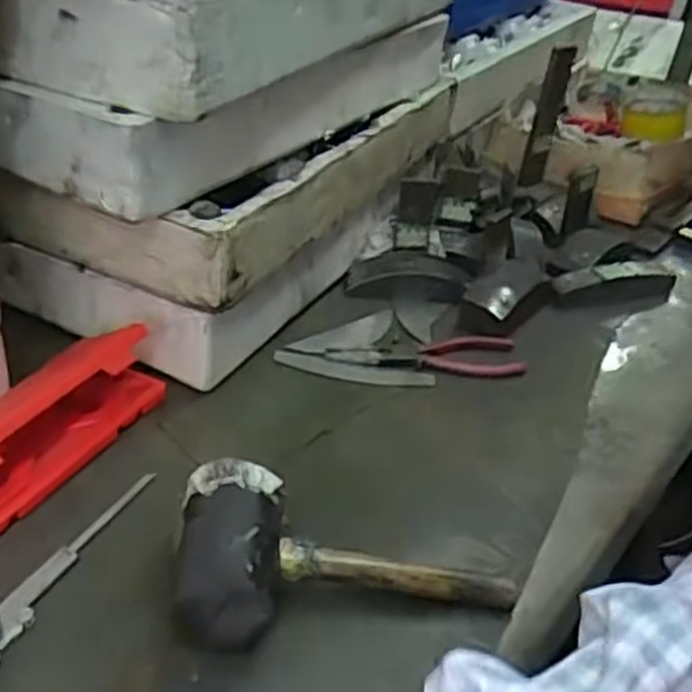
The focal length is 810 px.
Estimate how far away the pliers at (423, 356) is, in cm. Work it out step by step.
Edges: (323, 352), (510, 352)
True size across the line of sight ≈ 18.7 cm
Size in the image = 510 - 323 = 187 px
Distance = focal length · true size / size in the image = 810 · 18.7 / 187 = 81.0 cm
